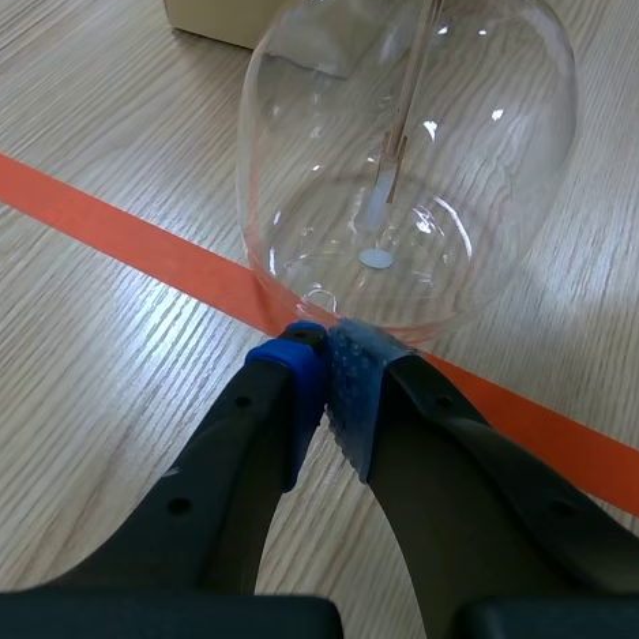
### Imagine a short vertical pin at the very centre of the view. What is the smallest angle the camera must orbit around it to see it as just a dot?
30°.

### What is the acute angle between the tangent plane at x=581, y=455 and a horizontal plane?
2°.

